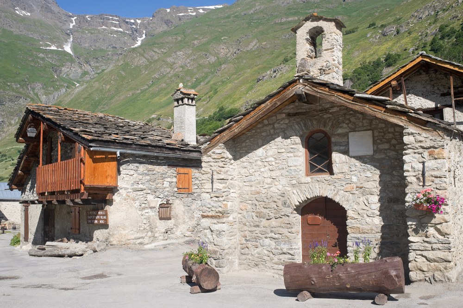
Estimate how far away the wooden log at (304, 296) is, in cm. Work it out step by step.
Edge pixels: (296, 300), (310, 293)
True size ≈ 29.7 cm
Apparent size = sqrt((310 - 296)^2 + (300 - 293)^2) = 16 px
Focal length ≈ 420 px
Depth = focal length * true size / apparent size = 420 * 29.7 / 16 = 779.6 cm
